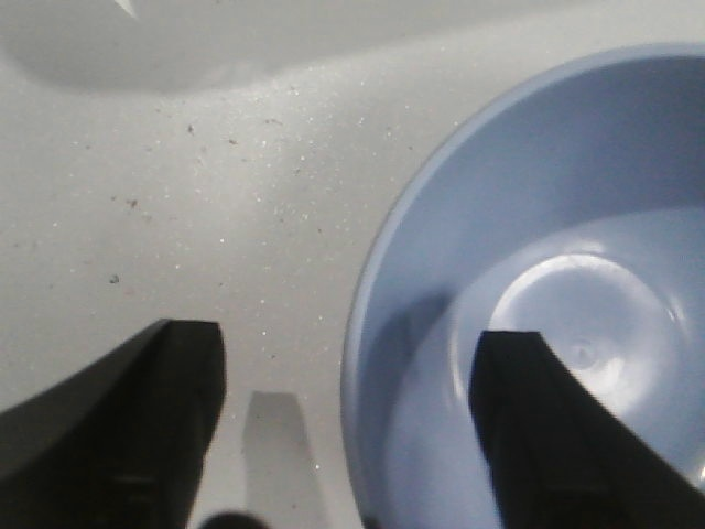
1. If you stretched a string from the blue bowl at (529, 197) straight to point (80, 17), how long would it be? Round it. Tell me briefly.
Close to 15 cm.
2. If I'm looking through this camera, how far away is the blue bowl at (529, 197)? Round it. Tell me briefly.
Depth: 15 cm.
3. If I'm looking through this camera, how far away is point (665, 69)? Round it. Tell me briefly.
Looks like 11 cm.
4. How far does the camera sit from point (80, 17)? Round it. Tell me briefly.
Roughly 17 cm.
5. How far do you reckon point (506, 68) is from point (665, 69)? Round it. Tell me briefly.
Close to 6 cm.
6. What's the camera depth reading for point (589, 42)? Round it. Answer in a sentence.
Its depth is about 17 cm.
